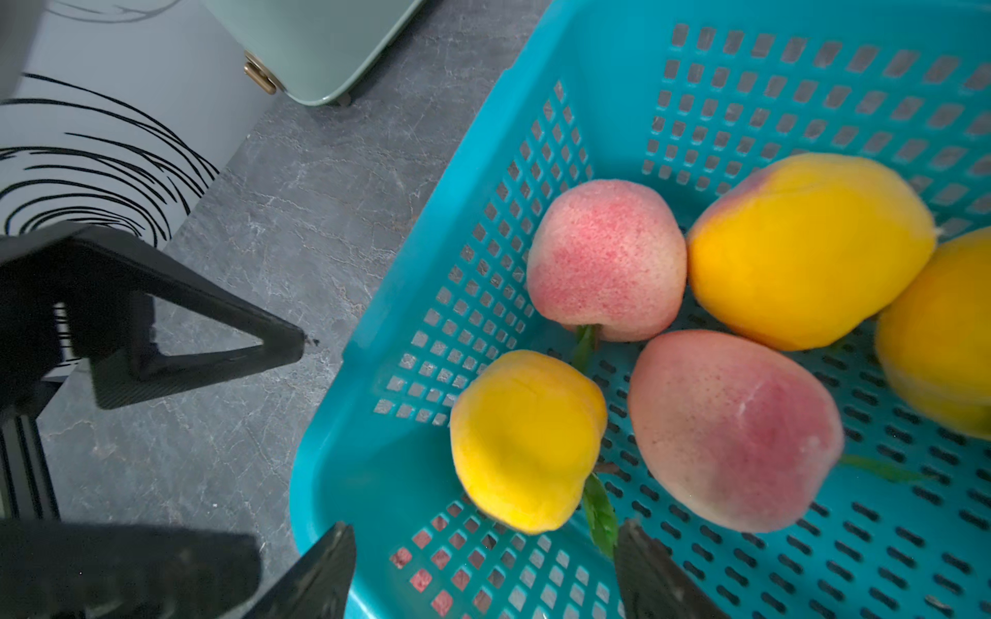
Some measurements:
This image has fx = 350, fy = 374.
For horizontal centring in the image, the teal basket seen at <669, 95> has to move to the left.
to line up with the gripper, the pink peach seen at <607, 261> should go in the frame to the left.
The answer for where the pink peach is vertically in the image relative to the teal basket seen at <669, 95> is down.
